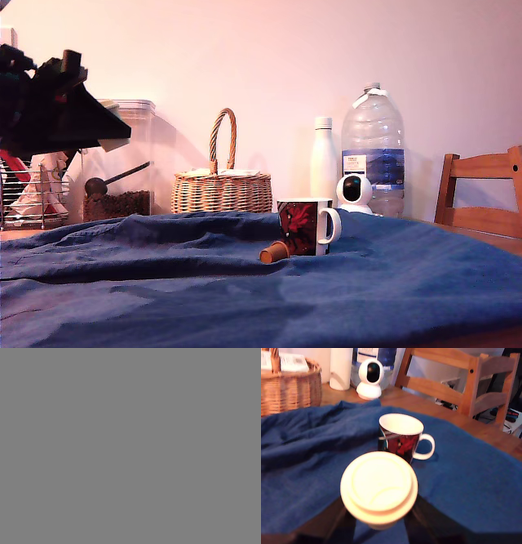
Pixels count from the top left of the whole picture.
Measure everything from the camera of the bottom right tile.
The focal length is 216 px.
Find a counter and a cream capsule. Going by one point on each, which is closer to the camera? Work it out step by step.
Counter: pixel (483, 430), depth: about 60.8 cm
Cream capsule: pixel (378, 488), depth: about 9.5 cm
Depths: 9.5 < 60.8
Closer: cream capsule
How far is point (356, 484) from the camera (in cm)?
9.6
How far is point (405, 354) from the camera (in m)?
0.932
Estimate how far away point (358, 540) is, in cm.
25.6
